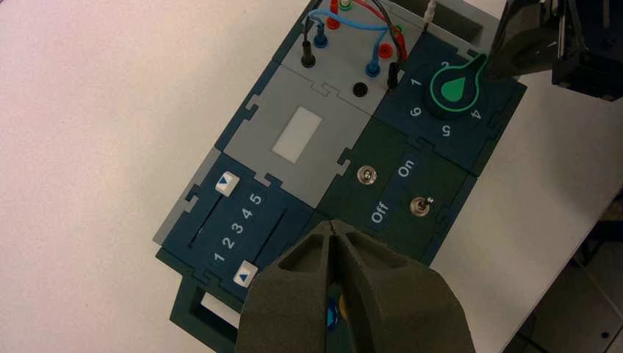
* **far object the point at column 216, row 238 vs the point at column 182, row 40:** the point at column 182, row 40
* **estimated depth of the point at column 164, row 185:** 37.3 cm
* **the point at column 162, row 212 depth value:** 36.9 cm
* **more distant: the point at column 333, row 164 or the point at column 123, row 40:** the point at column 123, row 40
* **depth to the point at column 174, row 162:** 37.6 cm
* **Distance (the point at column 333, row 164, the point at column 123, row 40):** 32.2 cm
